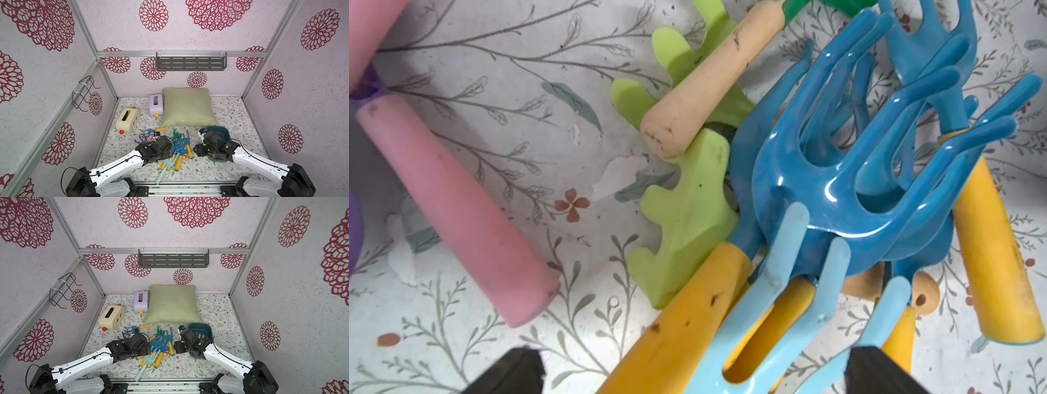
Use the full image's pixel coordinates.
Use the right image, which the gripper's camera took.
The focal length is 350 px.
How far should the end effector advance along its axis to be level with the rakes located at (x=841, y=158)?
Close to 7.7 cm.
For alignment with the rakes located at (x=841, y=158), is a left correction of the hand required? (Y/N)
N
